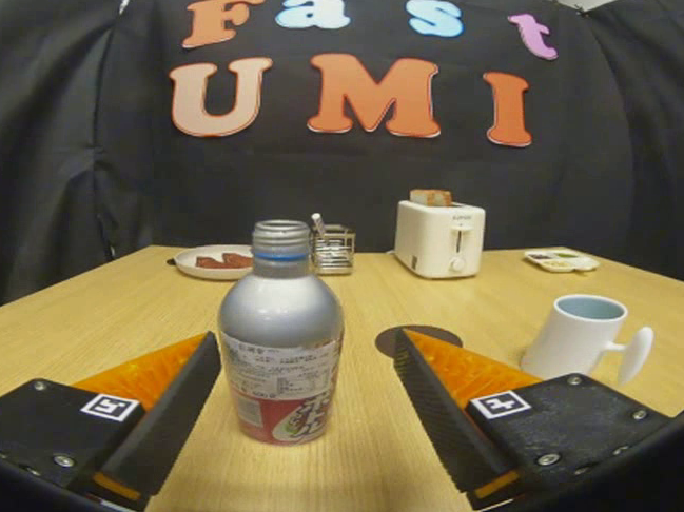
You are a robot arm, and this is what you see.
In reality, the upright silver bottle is 0.07 meters wide.
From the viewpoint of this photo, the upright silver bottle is 0.17 meters away.
